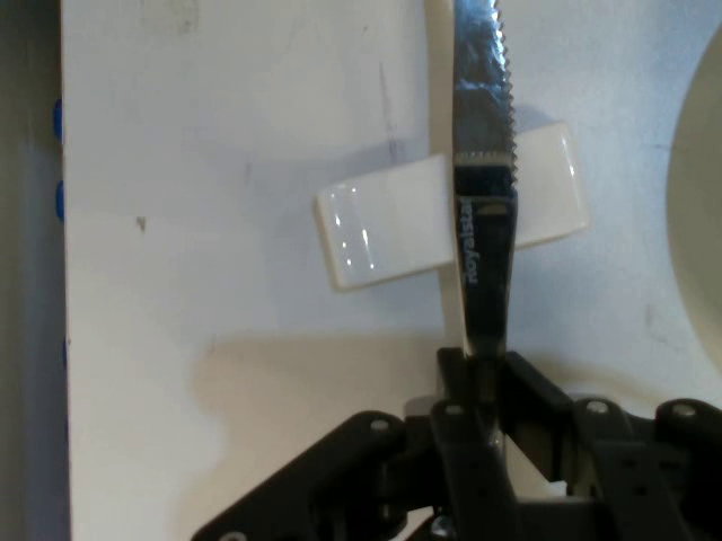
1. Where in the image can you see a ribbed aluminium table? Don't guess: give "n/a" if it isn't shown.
n/a
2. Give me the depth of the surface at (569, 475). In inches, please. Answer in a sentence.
From where the picture was taken, the surface at (569, 475) is about 5.3 in away.
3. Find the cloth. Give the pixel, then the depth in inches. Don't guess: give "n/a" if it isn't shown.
n/a
